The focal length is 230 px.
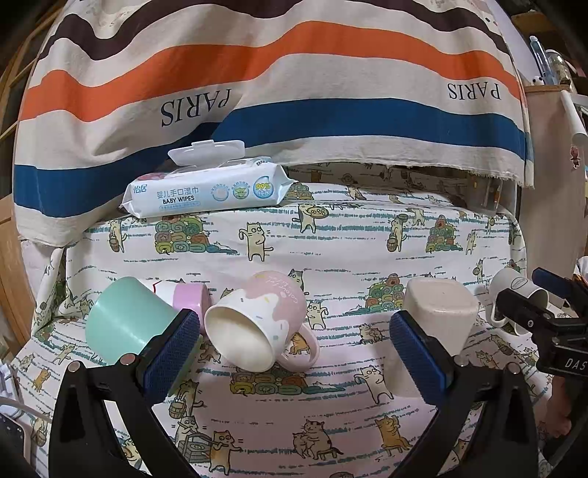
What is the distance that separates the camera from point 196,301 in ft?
0.771

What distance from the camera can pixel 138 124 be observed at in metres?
0.197

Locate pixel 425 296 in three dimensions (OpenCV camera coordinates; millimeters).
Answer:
(108, 41, 159)

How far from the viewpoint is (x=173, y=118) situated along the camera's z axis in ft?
0.763

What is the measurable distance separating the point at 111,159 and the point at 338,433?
374 mm

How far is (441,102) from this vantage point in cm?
28.3

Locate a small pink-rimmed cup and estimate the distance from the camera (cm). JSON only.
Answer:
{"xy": [187, 298], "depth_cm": 23.6}

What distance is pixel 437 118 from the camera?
0.292m

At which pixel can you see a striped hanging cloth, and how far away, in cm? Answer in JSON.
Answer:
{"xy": [294, 92], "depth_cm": 27.5}

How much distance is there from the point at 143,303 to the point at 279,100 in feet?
1.005

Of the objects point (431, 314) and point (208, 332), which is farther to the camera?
point (208, 332)

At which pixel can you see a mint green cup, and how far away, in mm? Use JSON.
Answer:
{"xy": [125, 320], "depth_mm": 134}

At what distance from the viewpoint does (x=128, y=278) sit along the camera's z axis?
168 mm

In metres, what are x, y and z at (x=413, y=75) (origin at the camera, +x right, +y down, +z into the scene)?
(0.201, -0.284, 0.257)

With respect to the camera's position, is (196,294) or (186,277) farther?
(186,277)

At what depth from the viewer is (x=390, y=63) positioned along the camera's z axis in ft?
0.823

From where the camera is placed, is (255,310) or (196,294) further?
(196,294)

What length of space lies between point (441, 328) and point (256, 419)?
6.75 inches

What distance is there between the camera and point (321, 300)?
0.322 metres

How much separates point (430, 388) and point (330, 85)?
14.46 inches
